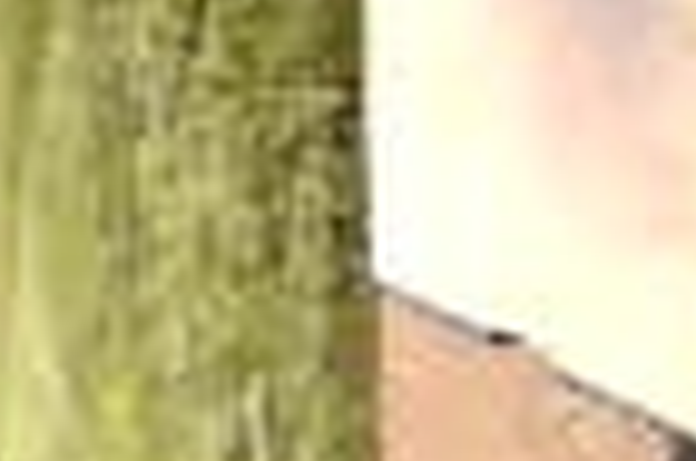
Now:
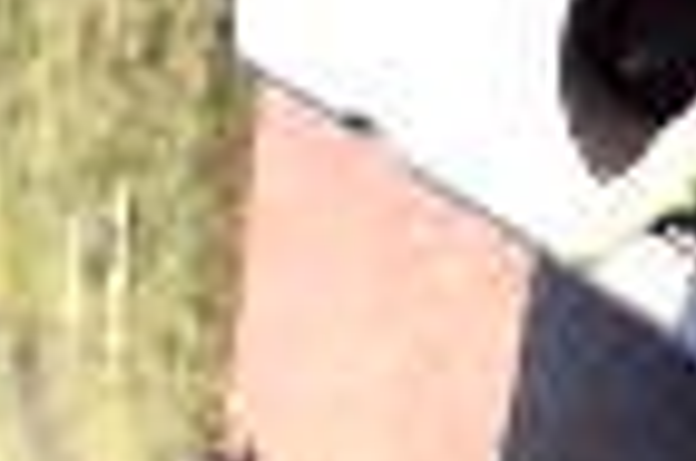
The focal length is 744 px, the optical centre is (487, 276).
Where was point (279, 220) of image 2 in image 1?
[415, 402]
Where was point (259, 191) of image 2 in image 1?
[391, 376]
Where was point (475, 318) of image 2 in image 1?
out of view
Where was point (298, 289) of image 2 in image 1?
out of view
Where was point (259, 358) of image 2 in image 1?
out of view
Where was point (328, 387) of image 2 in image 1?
out of view
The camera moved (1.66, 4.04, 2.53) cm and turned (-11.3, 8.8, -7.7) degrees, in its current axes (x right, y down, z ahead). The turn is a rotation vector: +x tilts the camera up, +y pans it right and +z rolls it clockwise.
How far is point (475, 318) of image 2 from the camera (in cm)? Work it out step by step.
Match in image 1: out of view, so can't triangulate
Depth: about 121.8 cm
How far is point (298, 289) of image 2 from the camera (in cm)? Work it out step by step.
Match in image 1: out of view, so can't triangulate
Depth: about 149.9 cm
